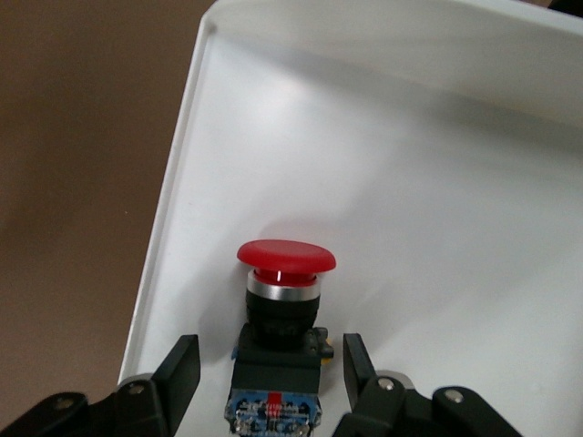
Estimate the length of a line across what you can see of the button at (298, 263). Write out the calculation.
Actual span ≈ 3.6 cm
Opposite edges: (241, 260), (335, 265)
Span in pixels = √((335 - 241)² + (265 - 260)²) = 94 px
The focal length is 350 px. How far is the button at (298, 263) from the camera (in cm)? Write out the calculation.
Distance = focal length × actual span / span in pixels = 350 × 3.6 / 94 = 13.4 cm
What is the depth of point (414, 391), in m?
0.116
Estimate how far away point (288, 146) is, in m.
0.158
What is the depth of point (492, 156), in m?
0.164
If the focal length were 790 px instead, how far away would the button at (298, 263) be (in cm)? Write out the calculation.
Distance = focal length × actual span / span in pixels = 790 × 3.6 / 94 = 30.3 cm
